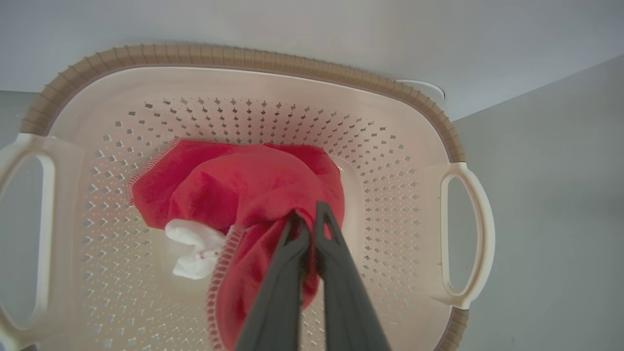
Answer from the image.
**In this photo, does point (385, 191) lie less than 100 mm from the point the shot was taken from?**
No.

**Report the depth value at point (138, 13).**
140 mm.

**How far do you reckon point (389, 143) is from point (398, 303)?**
140 mm.

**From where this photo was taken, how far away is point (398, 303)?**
204 mm.

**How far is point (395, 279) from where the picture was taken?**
213 mm.

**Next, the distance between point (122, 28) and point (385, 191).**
241 mm.

